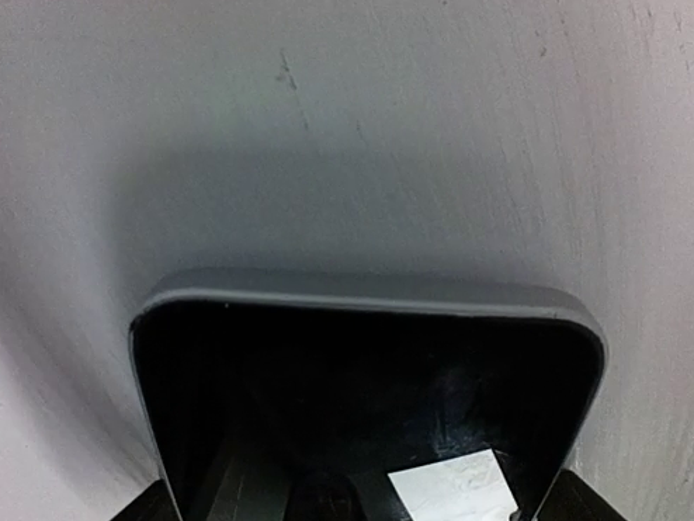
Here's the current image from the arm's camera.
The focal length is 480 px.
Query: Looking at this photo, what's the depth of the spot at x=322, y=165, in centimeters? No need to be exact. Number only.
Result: 6
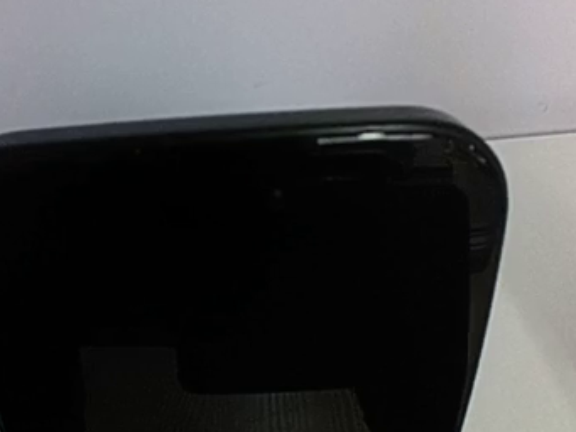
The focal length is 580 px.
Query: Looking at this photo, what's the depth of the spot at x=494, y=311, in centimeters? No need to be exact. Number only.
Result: 28
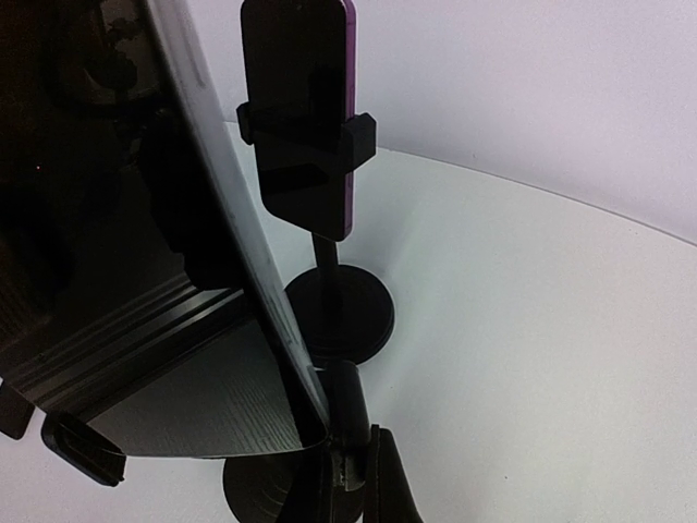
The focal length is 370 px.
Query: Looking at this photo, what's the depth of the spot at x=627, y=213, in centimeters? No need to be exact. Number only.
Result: 45
